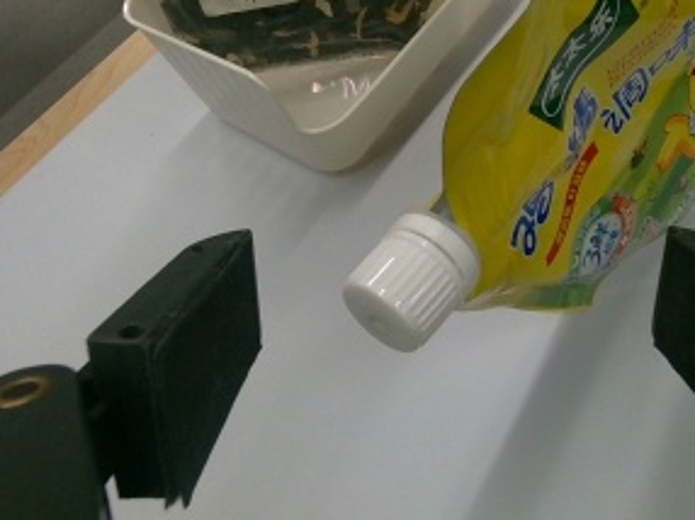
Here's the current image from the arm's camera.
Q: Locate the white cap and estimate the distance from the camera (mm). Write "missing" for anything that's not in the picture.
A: (x=411, y=280), 99mm
